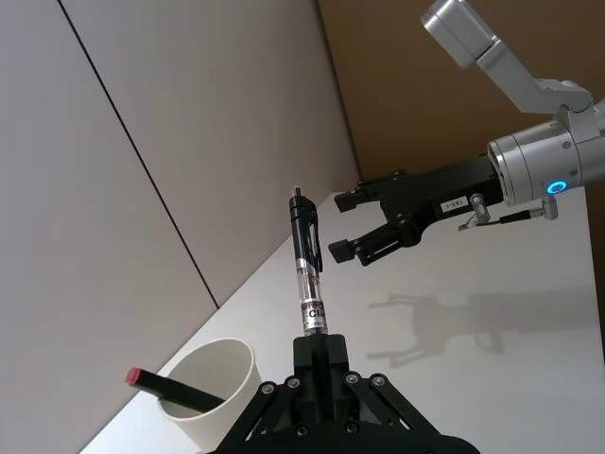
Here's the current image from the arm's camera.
Between the surface at (116,249) and the surface at (180,368), the greater distance from the camera belongs to the surface at (116,249).
The distance of the surface at (537,99) from the surface at (539,94) is about 4 mm.
The distance between the lens and the surface at (537,99) is 263 mm.
Checking the surface at (68,270) against the surface at (416,67), the farther from the camera turns out to be the surface at (416,67).
The surface at (391,134) appears at a camera distance of 895 mm.
The z-distance from the camera to the surface at (539,94) is 261 mm.
In the real scene, the surface at (391,134) and the surface at (116,249) are separated by 661 mm, point to point.
The distance separating the surface at (180,368) and the surface at (416,67) is roughly 730 mm.
